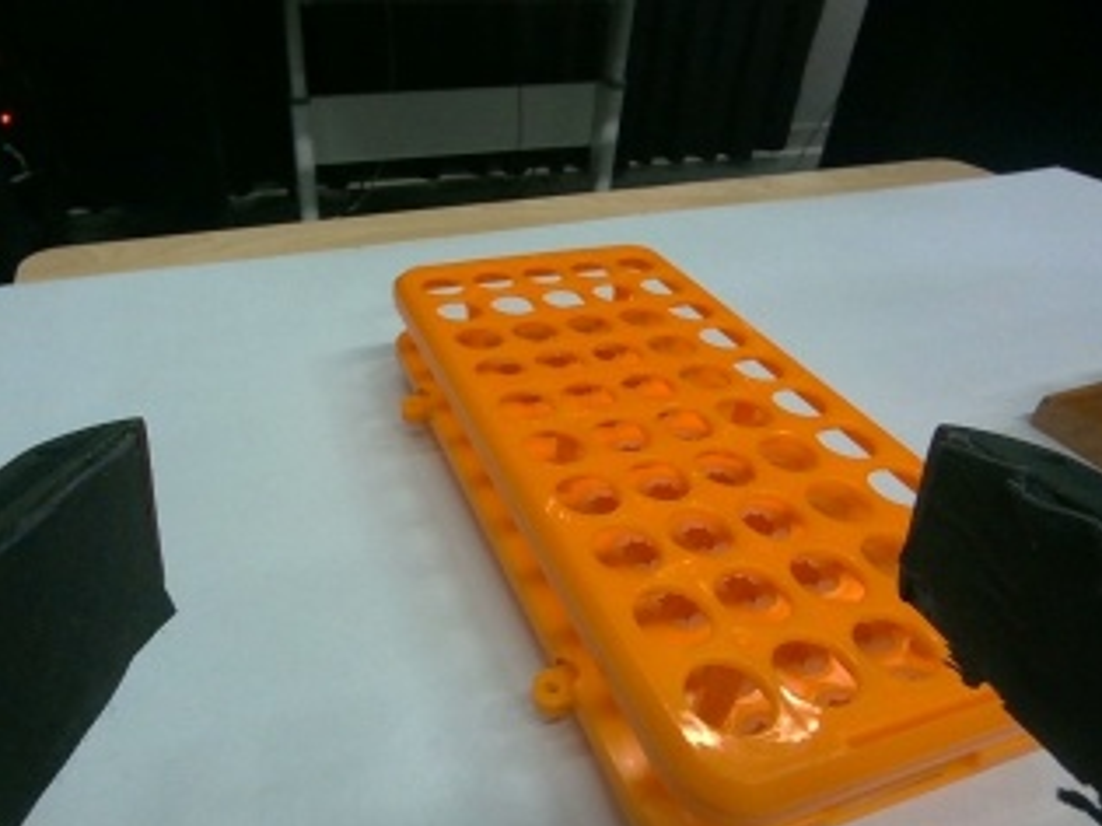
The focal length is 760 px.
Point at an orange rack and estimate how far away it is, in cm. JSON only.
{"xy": [690, 491], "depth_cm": 21.4}
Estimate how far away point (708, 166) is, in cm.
253.9
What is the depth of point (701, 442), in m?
0.234
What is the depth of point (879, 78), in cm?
142.9
